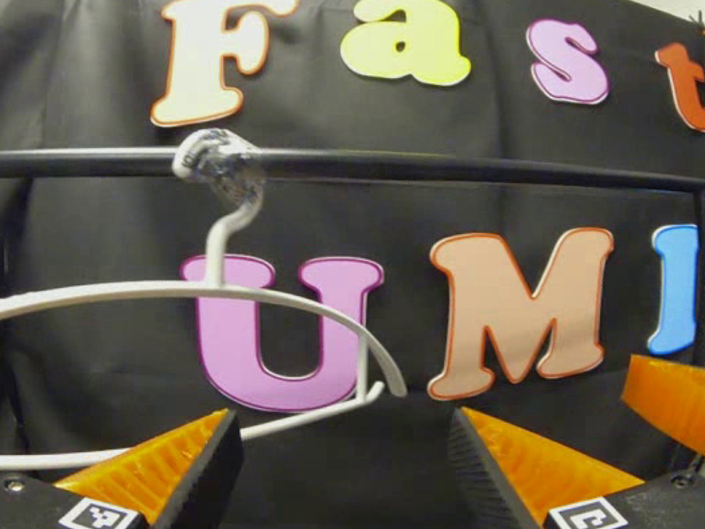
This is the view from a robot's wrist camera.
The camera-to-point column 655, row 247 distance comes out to 0.594m.
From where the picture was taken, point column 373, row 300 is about 0.601m away.
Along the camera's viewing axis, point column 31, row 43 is 0.543m out.
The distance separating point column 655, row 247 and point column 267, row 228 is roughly 0.634m.
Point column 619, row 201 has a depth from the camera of 0.608m.
